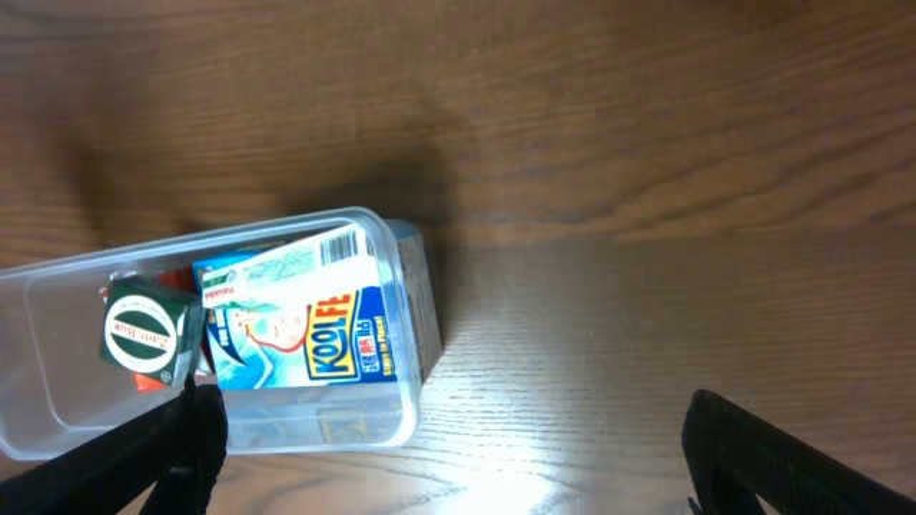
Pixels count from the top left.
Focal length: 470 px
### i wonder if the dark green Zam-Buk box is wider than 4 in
No.

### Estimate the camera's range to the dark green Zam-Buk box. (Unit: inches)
12.6 in.

